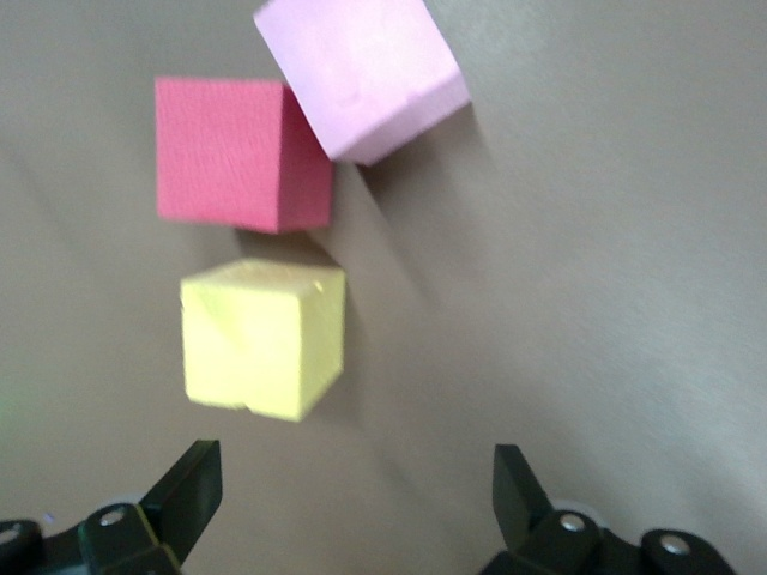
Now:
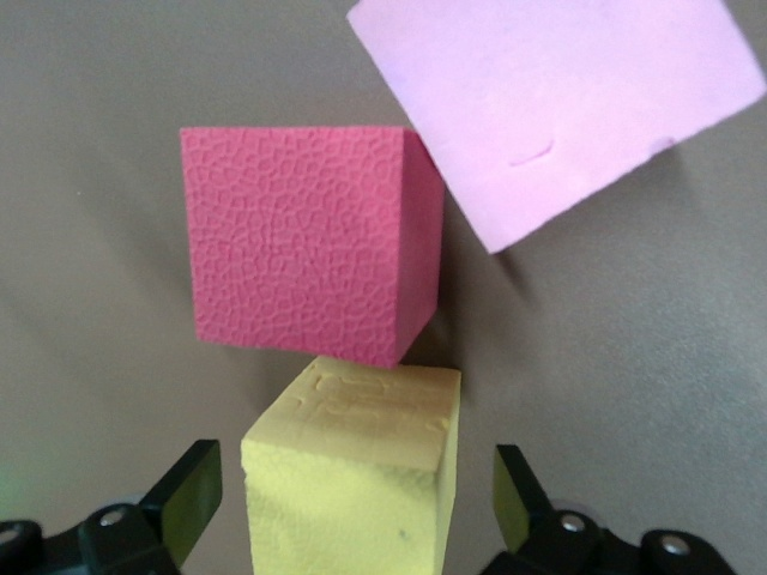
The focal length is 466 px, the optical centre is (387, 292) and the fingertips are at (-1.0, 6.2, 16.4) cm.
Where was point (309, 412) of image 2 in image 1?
[230, 276]
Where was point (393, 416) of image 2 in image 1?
[285, 280]
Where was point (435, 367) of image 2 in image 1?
[327, 266]
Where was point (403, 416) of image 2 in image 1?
[292, 281]
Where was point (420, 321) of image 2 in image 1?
[308, 220]
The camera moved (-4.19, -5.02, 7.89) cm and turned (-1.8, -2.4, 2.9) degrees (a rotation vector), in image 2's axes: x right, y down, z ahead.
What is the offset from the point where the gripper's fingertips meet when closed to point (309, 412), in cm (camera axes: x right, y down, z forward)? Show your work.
In image 1: (230, 276)
Lens distortion: small
Corrected for the turn = (230, 276) rotated by (1.8, 2.4, -2.9) degrees = (250, 269)
Disparity in y = 269 - 412 = -143 px
Pixels from centre = 269 - 292 = -23 px
Depth = (focal length * move down - pixels from centre * move ahead) / disparity = (466 * (-5.02) - (-23) * 7.89) / (-143) = (-2339.32 - (-181.47)) / (-143) = -2157.85 / (-143) = 15.1 cm
Right of the camera = (x - centre x) * depth / focal length = (309 - 387) * 15.1 / 466 = -2.5 cm
Down from the camera = (y - centre y) * depth / focal length = (412 - 292) * 15.1 / 466 = 3.9 cm
From the fingertips = (right, down, depth) - fingertips = (-2.5, 3.9, 15.1) - (-1.0, 6.2, 16.4) = (-1.5, -2.3, -1.3) cm
If I closed now, would that point be between the fingertips? no
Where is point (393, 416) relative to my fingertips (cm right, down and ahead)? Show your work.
In image 1: (285, 280)
Lens distortion: small
Corrected for the turn = (285, 280) rotated by (1.8, 2.4, -2.9) degrees = (304, 270)
Disparity in y = 270 - 416 = -146 px
Pixels from centre = 270 - 292 = -22 px
Depth = (focal length * move down - pixels from centre * move ahead) / disparity = (466 * (-5.02) - (-22) * 7.89) / (-146) = (-2339.32 - (-173.58)) / (-146) = -2165.74 / (-146) = 14.8 cm
Right of the camera = (x - centre x) * depth / focal length = (393 - 387) * 14.8 / 466 = 0.2 cm
Down from the camera = (y - centre y) * depth / focal length = (416 - 292) * 14.8 / 466 = 3.9 cm
From the fingertips = (right, down, depth) - fingertips = (0.2, 3.9, 14.8) - (-1.0, 6.2, 16.4) = (1.2, -2.3, -1.6) cm
If I closed now, would that point be between the fingertips? no
